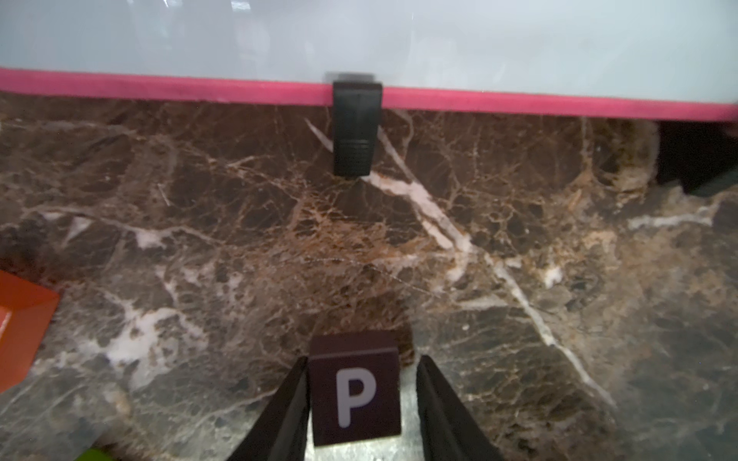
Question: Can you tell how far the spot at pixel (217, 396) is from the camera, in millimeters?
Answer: approx. 95 millimeters

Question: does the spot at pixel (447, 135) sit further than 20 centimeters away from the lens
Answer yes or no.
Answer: no

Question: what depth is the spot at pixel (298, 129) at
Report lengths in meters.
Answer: approx. 0.097 meters

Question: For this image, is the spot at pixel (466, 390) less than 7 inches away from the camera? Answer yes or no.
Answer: yes

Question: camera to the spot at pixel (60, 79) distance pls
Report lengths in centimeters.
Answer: approx. 6.5 centimeters

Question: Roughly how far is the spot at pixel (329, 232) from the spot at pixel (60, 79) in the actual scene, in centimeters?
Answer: approx. 8.1 centimeters

